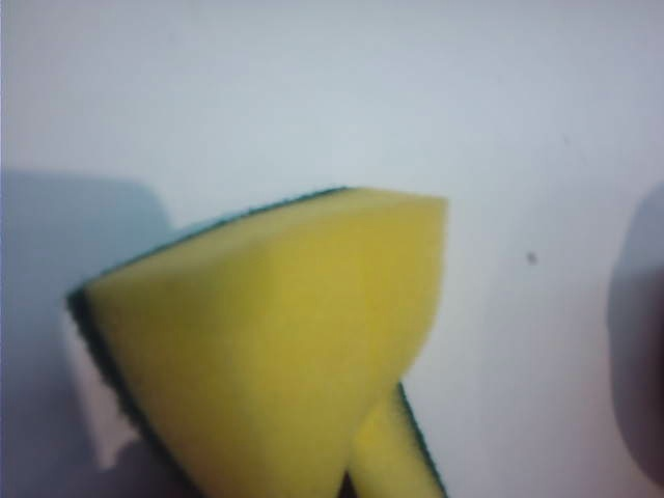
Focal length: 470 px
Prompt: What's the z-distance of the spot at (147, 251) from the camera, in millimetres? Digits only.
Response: 107

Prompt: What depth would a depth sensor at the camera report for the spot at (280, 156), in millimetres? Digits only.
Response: 121

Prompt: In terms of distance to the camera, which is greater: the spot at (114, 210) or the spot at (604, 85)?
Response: spot at (604, 85)

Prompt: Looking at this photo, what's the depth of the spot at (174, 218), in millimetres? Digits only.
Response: 110

